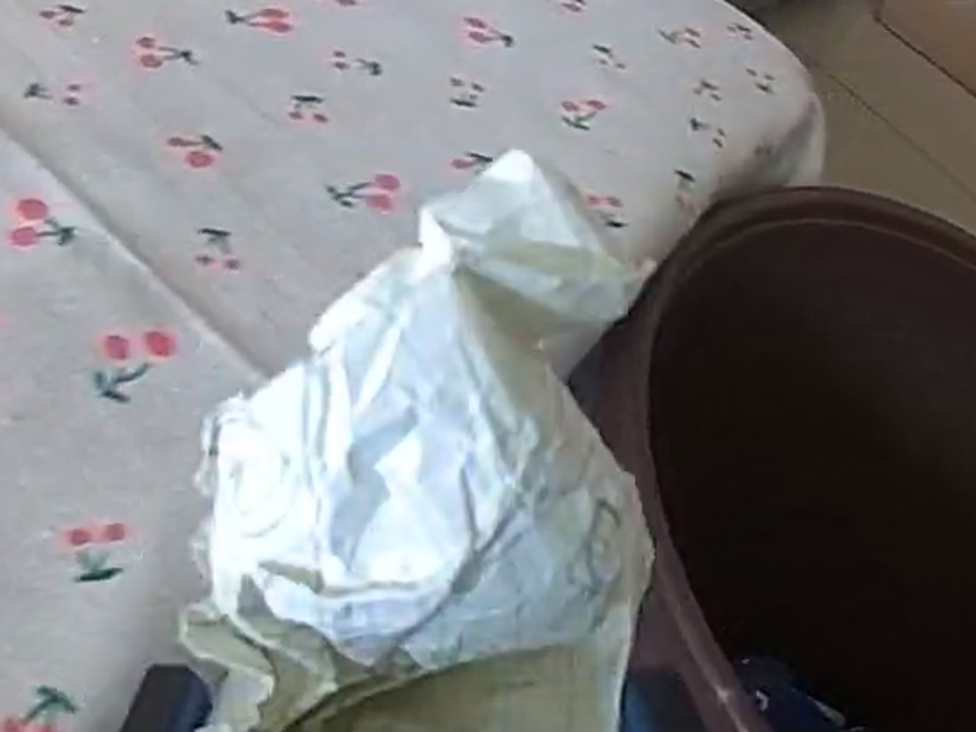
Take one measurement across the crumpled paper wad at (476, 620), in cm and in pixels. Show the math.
Actual size: about 4.9 cm
Edges: (197, 598), (633, 633)
Size in the image = sqrt((633 - 197)^2 + (633 - 598)^2) = 437 px
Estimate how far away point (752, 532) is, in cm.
48.0
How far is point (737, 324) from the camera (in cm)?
37.0
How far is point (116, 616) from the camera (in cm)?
16.9
